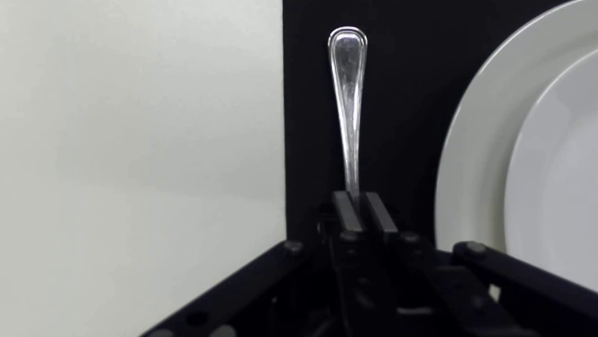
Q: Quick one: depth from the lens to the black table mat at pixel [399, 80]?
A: The camera is 18.8cm from the black table mat at pixel [399, 80].
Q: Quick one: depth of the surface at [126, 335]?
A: The camera is 15.1cm from the surface at [126, 335].
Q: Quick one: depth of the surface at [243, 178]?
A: The camera is 16.9cm from the surface at [243, 178].
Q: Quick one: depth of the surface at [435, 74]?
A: The camera is 19.1cm from the surface at [435, 74].
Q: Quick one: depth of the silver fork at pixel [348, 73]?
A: The camera is 18.2cm from the silver fork at pixel [348, 73].
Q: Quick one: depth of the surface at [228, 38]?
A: The camera is 18.0cm from the surface at [228, 38].
